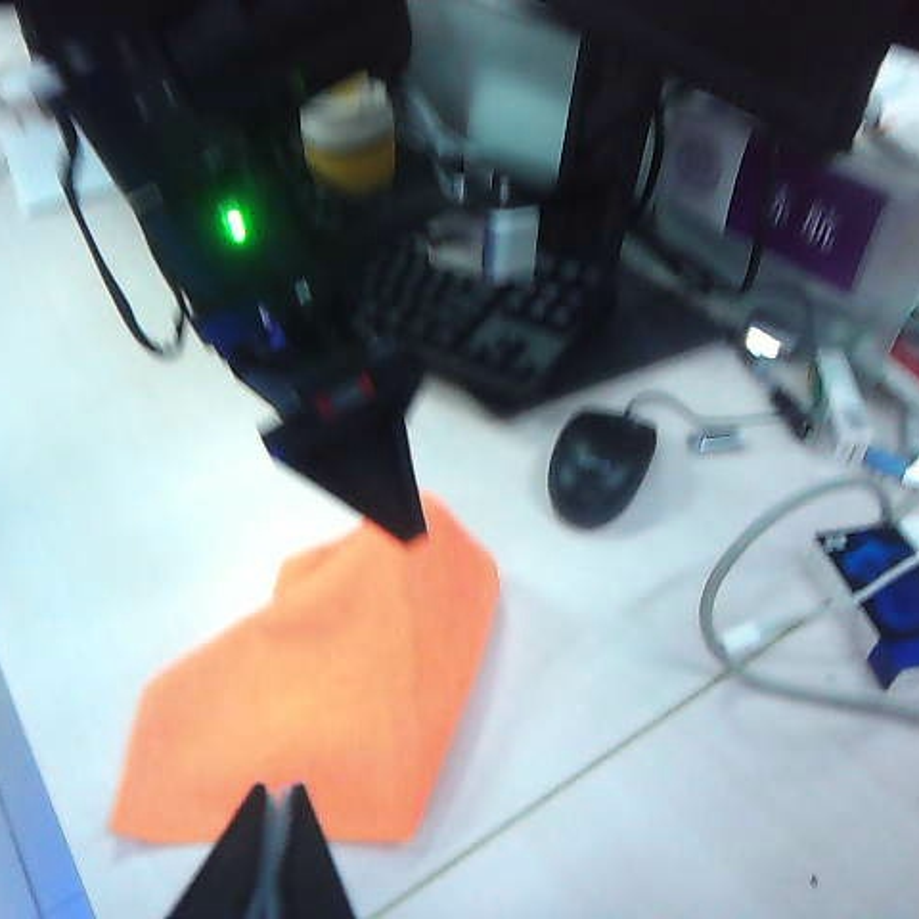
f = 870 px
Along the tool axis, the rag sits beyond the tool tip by 28.6 cm.
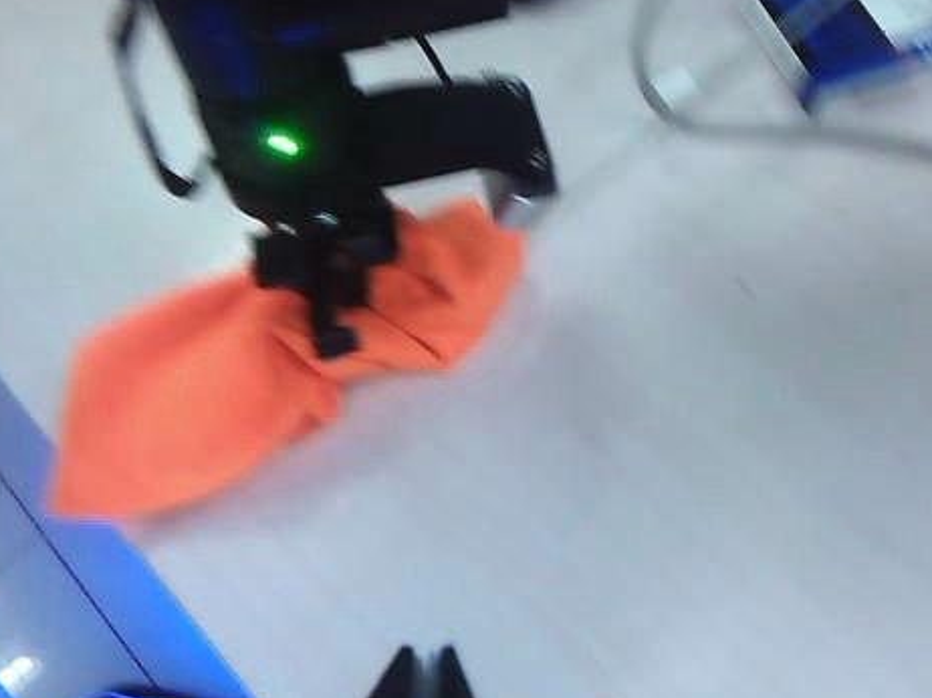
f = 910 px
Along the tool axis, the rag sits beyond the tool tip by 26.6 cm.
